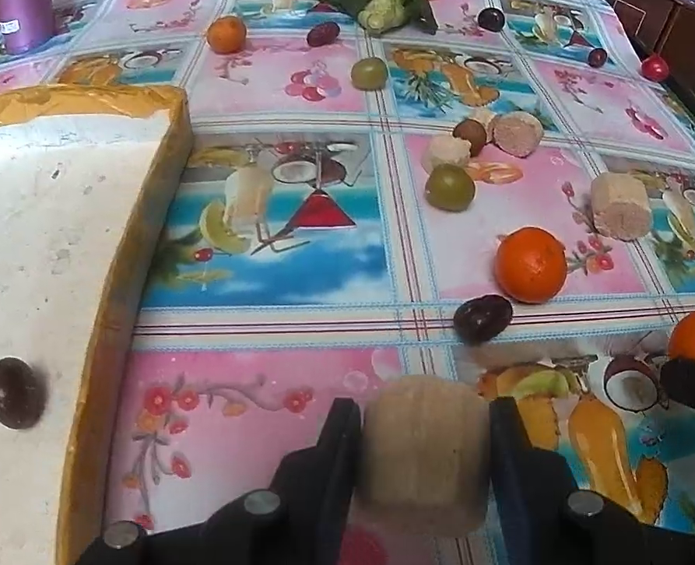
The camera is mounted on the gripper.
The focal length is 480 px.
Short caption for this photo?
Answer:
Gripper over a fruit-patterned tablecloth
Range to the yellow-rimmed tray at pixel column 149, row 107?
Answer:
248 mm.
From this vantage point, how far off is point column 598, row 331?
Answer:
207 mm.
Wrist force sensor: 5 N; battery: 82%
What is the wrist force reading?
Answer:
5 N
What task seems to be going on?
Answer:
The gripper seems to be picking up small items from a table, perhaps to put them in a tray.
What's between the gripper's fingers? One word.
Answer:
Cylinder
